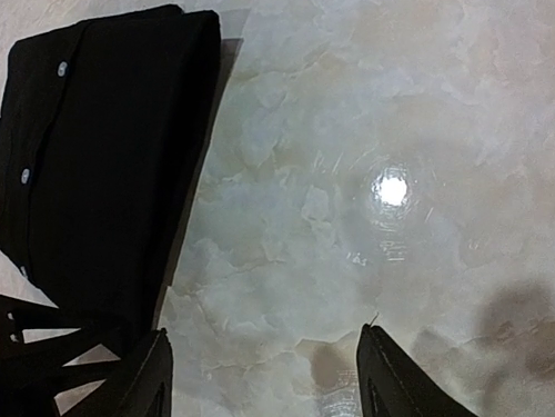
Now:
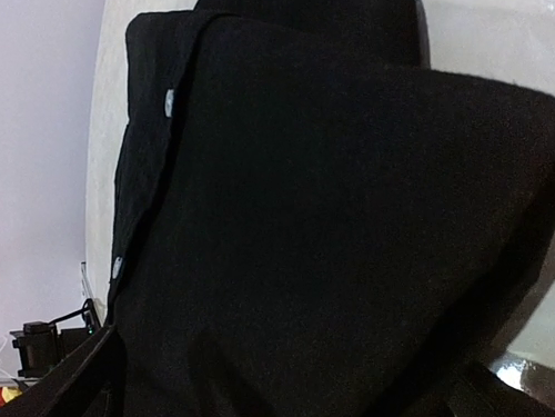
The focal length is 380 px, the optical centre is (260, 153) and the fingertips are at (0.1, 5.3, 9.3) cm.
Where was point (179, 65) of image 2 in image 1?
[69, 48]
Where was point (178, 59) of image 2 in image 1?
[68, 46]
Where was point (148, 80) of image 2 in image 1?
[38, 68]
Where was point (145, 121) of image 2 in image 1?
[43, 84]
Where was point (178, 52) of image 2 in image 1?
[68, 43]
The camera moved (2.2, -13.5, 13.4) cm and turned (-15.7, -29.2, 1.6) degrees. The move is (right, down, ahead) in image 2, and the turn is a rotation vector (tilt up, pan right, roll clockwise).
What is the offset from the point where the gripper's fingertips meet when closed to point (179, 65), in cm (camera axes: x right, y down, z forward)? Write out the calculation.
Match in image 1: (69, 48)
Lens distortion: too large to triangulate
Depth ≈ 14.5 cm
Right of the camera ≈ -3.2 cm
Down from the camera ≈ -3.5 cm
Offset = (right, down, depth) - fingertips = (-3.2, -3.5, 14.5) - (0.1, 5.3, 9.3) = (-3.3, -8.8, 5.2) cm
Between the fingers? no
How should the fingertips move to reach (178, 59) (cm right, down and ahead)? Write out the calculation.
Match in image 1: (68, 46)
Lens distortion: too large to triangulate
Depth ≈ 14.7 cm
Right of the camera ≈ -3.3 cm
Down from the camera ≈ -3.8 cm
Offset = (right, down, depth) - fingertips = (-3.3, -3.8, 14.7) - (0.1, 5.3, 9.3) = (-3.4, -9.1, 5.4) cm
Between the fingers? no
